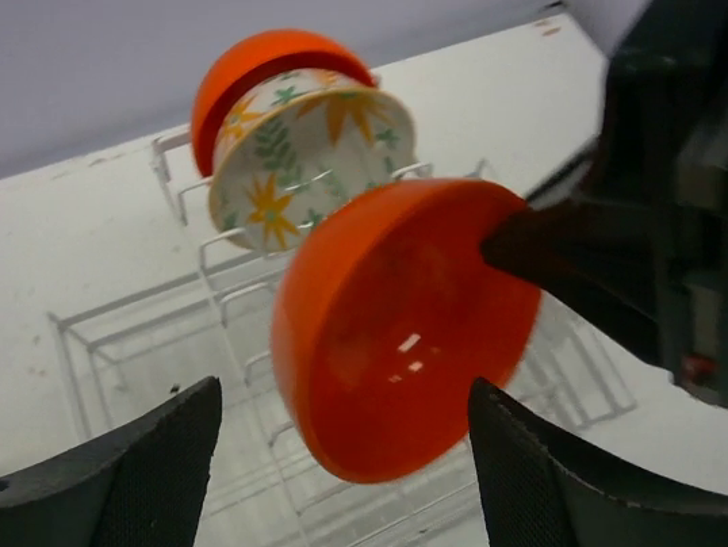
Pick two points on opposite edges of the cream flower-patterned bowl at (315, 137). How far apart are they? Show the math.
Physical span ~ 10.4 cm
Edges: (210, 212), (384, 92)
Span in pixels = sqrt((384 - 210)**2 + (212 - 92)**2) = 211 px
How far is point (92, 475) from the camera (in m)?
0.083
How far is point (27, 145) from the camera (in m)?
0.576
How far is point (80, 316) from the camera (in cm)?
53.0
